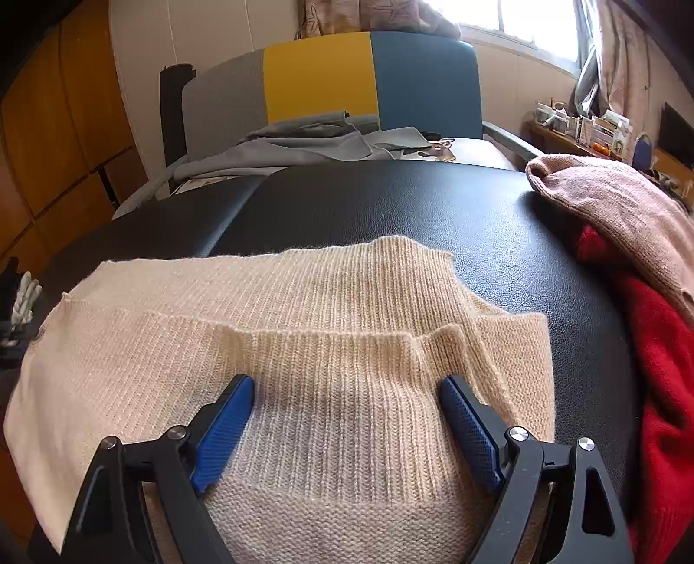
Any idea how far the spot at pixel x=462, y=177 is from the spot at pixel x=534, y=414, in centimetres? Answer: 33
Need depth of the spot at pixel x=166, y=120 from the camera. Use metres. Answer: 0.75
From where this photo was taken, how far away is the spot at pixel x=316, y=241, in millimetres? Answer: 236
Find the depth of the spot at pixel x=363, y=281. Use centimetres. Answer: 15
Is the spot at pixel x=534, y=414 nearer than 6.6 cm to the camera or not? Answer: no
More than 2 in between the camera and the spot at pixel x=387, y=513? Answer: yes
